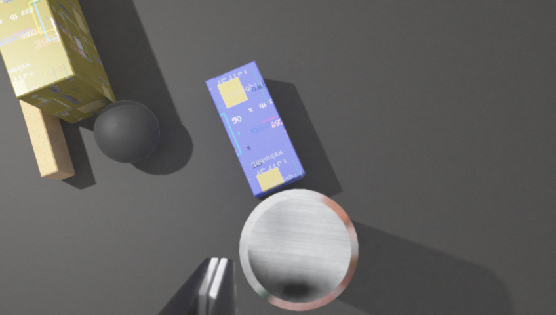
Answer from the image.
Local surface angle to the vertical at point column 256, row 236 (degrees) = 90
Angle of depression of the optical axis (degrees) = 82
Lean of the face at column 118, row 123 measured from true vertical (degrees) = 84
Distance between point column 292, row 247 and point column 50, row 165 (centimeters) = 20.0
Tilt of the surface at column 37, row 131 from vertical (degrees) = 90
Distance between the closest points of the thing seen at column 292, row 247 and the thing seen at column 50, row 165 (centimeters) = 14.0
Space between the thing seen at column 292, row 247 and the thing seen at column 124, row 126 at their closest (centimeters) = 8.8
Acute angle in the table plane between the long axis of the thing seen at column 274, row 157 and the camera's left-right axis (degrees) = 66
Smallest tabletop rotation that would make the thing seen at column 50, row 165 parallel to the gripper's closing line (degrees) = 67
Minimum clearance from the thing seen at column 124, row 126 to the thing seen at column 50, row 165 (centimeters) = 3.0
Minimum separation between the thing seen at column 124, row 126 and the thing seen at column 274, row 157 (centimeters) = 4.3
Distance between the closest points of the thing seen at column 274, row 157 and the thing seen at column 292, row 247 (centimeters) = 0.9
